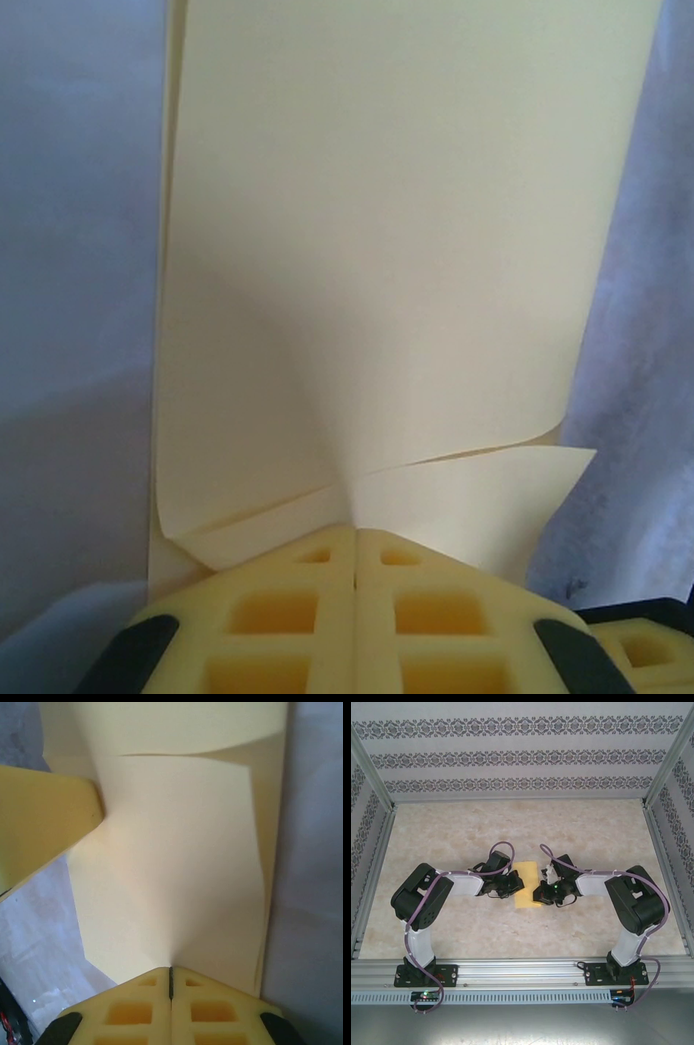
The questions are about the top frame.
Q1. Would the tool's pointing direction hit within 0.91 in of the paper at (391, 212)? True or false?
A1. false

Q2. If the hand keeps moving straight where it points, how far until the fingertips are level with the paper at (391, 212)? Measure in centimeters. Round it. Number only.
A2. 1

